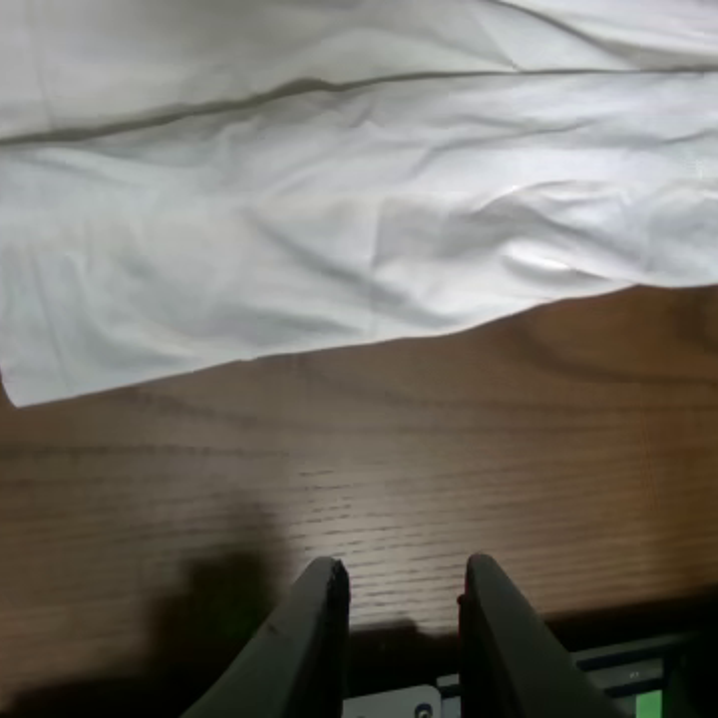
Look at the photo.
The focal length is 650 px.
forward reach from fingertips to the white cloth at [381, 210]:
0.209 metres.
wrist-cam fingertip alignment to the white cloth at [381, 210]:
Left 0.003 metres; up 0.007 metres.
